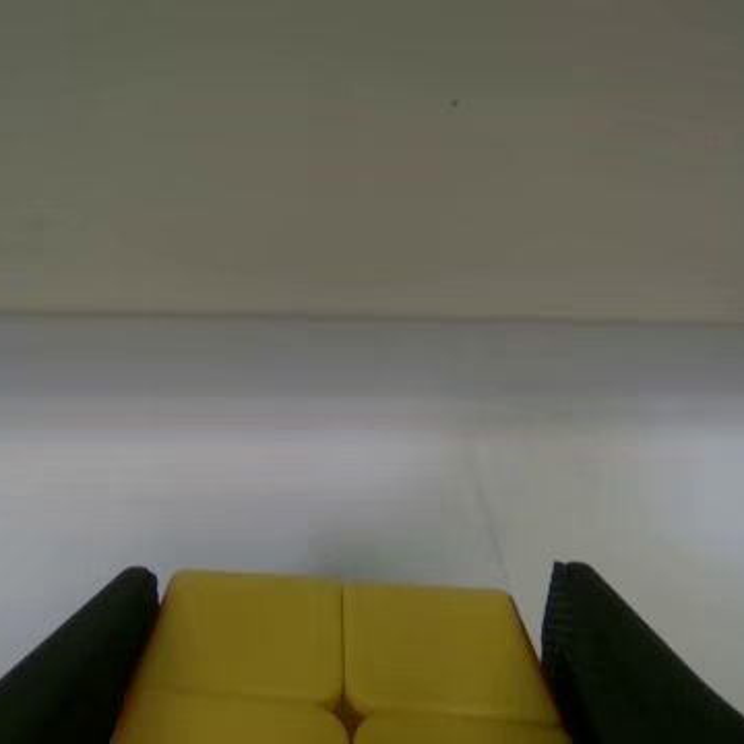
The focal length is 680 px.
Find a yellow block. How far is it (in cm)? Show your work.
Pixel: (246, 639)
Opposite edges: (237, 694), (250, 574)
Size in pixels = √((250 − 237)² + (694 − 574)²) = 121 px
Actual size ≈ 1.6 cm
Depth = focal length × actual size ÷ size in pixels = 680 × 1.6 ÷ 121 = 9.0 cm
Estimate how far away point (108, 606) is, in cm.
8.5
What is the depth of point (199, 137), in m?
0.233
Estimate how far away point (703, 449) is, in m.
0.272
